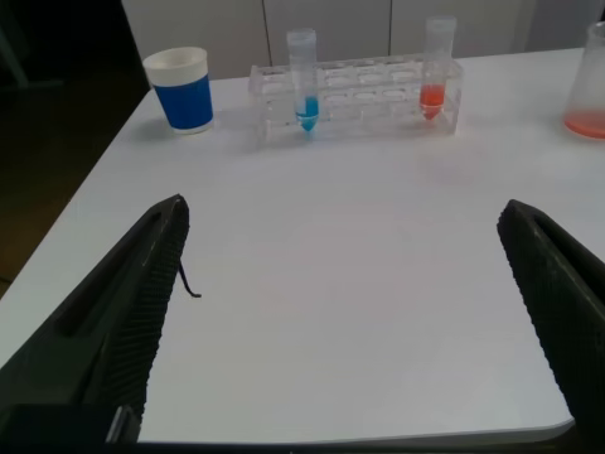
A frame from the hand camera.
Q: What's the depth of the surface at <368, 343> in this frame? No need to be exact. Tell me briefly.
A: Close to 281 millimeters.
Q: For this image, determine the depth of the surface at <52, 145>. No need to be exact. Tell me briefly.
A: That's 2332 millimeters.
Q: For the surface at <48, 135> and the surface at <324, 90>, whose distance to the camera is larger? Tell me briefly.
A: The surface at <48, 135> lies farther out.
